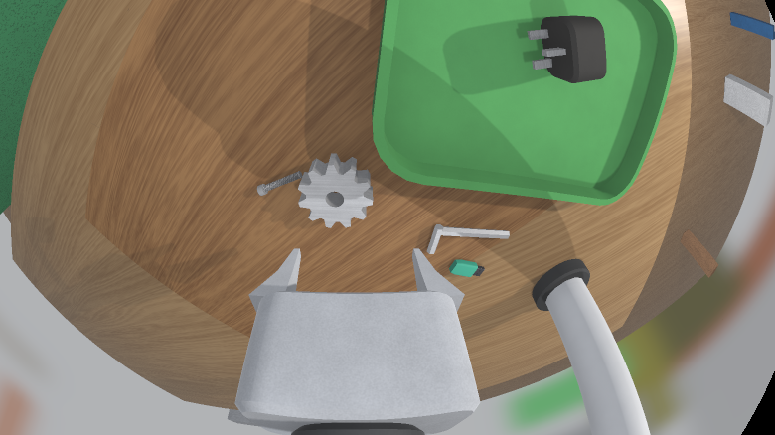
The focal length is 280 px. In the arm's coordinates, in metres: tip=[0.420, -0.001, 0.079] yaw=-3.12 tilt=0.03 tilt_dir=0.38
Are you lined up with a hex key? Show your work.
Hex key: pixel (463, 231)
Spot straight below the gripper: (358, 200)
Error right in the image ≈ 0.098 m
Error up in the image ≈ -0.043 m
Image right, in the arm's axes = (cos(yaw), sin(yaw)) = (cos(-3.12), sin(-3.12)) = (-1.000, -0.022)
Image up, in the arm's axes = (-sin(yaw), cos(yaw)) = (0.022, -1.000)
Move = error right × image right + error up × image up = 0.098 × (-1.000, -0.022) + (-0.043) × (0.022, -1.000) = (-0.099, 0.041) m
Target = tip + move = (0.420, -0.001) + (-0.099, 0.041) = (0.321, 0.040) m
Distance to move = √((-0.099)² + 0.041²) = 0.107 m
Lined up (within 0.02 m)? 0.107 ≥ 0.02, so no
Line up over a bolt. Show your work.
Bolt: pixel (278, 183)
Spot straight below the gripper: (358, 200)
Error right in the image ≈ -0.067 m
Error up in the image ≈ 0.007 m
Image right, in the arm's axes = (cos(yaw), sin(yaw)) = (cos(-3.12), sin(-3.12)) = (-1.000, -0.022)
Image up, in the arm's axes = (-sin(yaw), cos(yaw)) = (0.022, -1.000)
Move = error right × image right + error up × image up = -0.067 × (-1.000, -0.022) + 0.007 × (0.022, -1.000) = (0.067, -0.006) m
Target = tip + move = (0.420, -0.001) + (0.067, -0.006) = (0.487, -0.007) m
Distance to move = √(0.067² + (-0.006)²) = 0.067 m
Lined up before the move (within 0.02 m)? 0.067 ≥ 0.02, so no
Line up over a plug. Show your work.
Plug: pixel (466, 268)
Spot straight below the gripper: (358, 200)
Error right in the image ≈ 0.113 m
Error up in the image ≈ -0.093 m
Image right, in the arm's axes = (cos(yaw), sin(yaw)) = (cos(-3.12), sin(-3.12)) = (-1.000, -0.022)
Image up, in the arm's axes = (-sin(yaw), cos(yaw)) = (0.022, -1.000)
Move = error right × image right + error up × image up = 0.113 × (-1.000, -0.022) + (-0.093) × (0.022, -1.000) = (-0.115, 0.091) m
Target = tip + move = (0.420, -0.001) + (-0.115, 0.091) = (0.305, 0.090) m
Distance to move = √((-0.115)² + 0.091²) = 0.147 m
Lined up before the move (within 0.02 m)? 0.147 ≥ 0.02, so no
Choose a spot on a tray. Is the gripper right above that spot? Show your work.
Tray: pixel (492, 89)
Spot straight below the gripper: (358, 200)
Error right in the image ≈ 0.098 m
Error up in the image ≈ 0.089 m
Image right, in the arm's axes = (cos(yaw), sin(yaw)) = (cos(-3.12), sin(-3.12)) = (-1.000, -0.022)
Image up, in the arm's axes = (-sin(yaw), cos(yaw)) = (0.022, -1.000)
Move = error right × image right + error up × image up = 0.098 × (-1.000, -0.022) + 0.089 × (0.022, -1.000) = (-0.096, -0.091) m
Target = tip + move = (0.420, -0.001) + (-0.096, -0.091) = (0.324, -0.092) m
Distance to move = √((-0.096)² + (-0.091)²) = 0.132 m
Lined up (within 0.02 m)? 0.132 ≥ 0.02, so no
